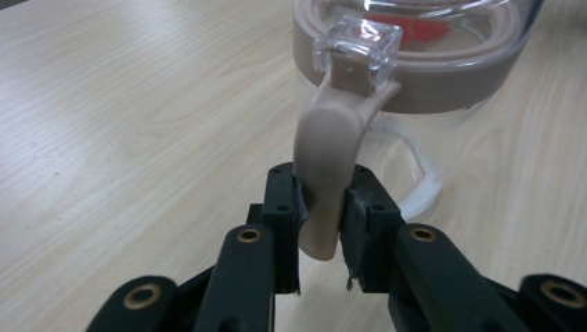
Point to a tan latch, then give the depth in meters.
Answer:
[326, 180], 0.089 meters

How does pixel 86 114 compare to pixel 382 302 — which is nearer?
pixel 382 302

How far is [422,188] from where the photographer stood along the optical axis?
17.0 cm

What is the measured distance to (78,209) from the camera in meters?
0.170

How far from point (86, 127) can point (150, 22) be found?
168 mm

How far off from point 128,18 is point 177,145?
0.228 meters

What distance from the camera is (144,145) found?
0.201m

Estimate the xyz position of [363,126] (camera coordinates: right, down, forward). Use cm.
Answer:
(1.9, -1.1, 8.2)

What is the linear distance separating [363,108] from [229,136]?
0.136m

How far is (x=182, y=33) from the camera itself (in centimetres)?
30.3

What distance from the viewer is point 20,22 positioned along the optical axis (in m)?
0.335

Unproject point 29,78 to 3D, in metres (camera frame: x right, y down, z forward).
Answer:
(-0.230, -0.077, 0.260)

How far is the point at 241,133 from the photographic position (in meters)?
0.206

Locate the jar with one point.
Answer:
(443, 104)

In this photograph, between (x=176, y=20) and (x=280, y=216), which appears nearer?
(x=280, y=216)

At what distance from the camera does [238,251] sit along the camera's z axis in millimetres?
66

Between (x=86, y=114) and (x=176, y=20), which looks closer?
(x=86, y=114)

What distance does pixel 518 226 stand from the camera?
6.04 inches

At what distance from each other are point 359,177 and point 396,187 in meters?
0.085
